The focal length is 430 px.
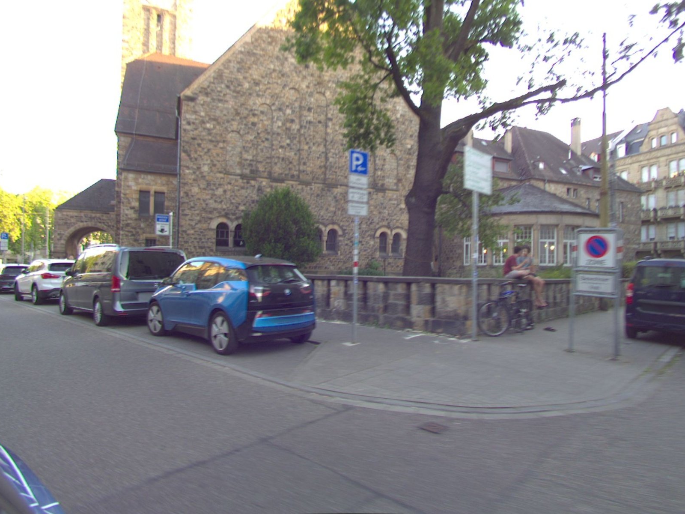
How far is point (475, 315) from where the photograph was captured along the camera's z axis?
826 centimetres

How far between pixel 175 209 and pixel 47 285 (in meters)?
12.0

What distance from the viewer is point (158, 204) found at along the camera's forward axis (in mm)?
26186

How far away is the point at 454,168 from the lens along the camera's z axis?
12.4 meters

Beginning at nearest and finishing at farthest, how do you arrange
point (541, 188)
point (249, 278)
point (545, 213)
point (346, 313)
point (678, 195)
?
point (249, 278) → point (346, 313) → point (545, 213) → point (541, 188) → point (678, 195)

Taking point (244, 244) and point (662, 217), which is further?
point (662, 217)

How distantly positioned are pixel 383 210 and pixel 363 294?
64.5 ft

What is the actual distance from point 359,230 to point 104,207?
31.5 metres

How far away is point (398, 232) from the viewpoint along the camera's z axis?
29243 millimetres

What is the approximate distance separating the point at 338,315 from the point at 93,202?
1749 inches

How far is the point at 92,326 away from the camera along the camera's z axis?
10.2 metres

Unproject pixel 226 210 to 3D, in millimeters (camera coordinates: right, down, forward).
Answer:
(-6762, -2641, 25067)

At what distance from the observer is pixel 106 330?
9.33 metres

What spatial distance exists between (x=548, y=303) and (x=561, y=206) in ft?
64.0

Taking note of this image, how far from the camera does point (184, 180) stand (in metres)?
24.3

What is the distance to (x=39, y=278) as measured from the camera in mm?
14982

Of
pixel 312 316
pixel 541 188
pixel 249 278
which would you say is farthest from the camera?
pixel 541 188

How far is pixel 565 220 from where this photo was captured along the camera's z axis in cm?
2647

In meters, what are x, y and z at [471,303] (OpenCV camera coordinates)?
(2.49, 0.87, 8.21)

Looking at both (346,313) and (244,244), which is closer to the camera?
(346,313)

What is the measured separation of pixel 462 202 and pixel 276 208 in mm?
12688

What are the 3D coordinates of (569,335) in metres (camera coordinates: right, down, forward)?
(4.84, 1.62, 8.98)

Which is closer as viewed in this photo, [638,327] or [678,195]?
[638,327]
